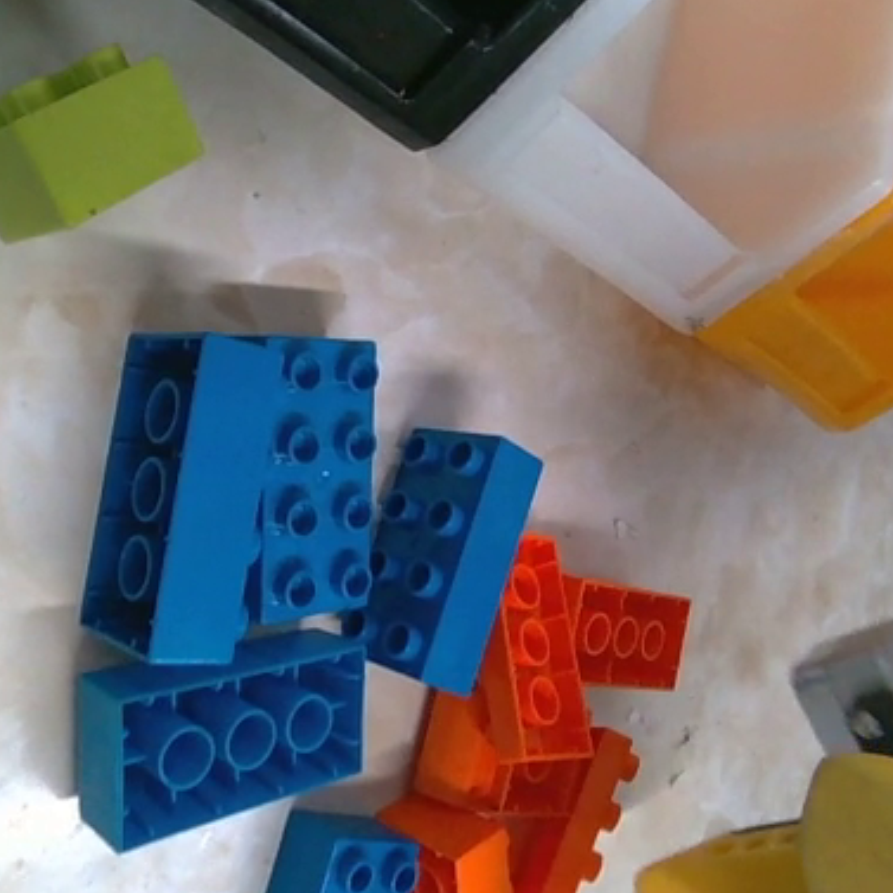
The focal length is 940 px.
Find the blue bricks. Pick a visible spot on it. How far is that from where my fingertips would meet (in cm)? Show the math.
Where the fingertips would meet: pixel (340, 793), depth ≈ 9.4 cm
Blue bricks: pixel (226, 496), depth ≈ 18.2 cm
Forward = object depth − fingertip depth = 18.2 − 9.4 = 8.8 cm
Right of the fingertips ≈ -2.2 cm
Down from the fingertips ≈ -2.6 cm
Straight-line distance = √(forward² + right² + down²) = √(8.8² + (-2.2)² + (-2.6)²) = 9.4 cm
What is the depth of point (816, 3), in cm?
27.2
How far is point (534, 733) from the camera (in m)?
0.254
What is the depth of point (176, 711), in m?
0.198
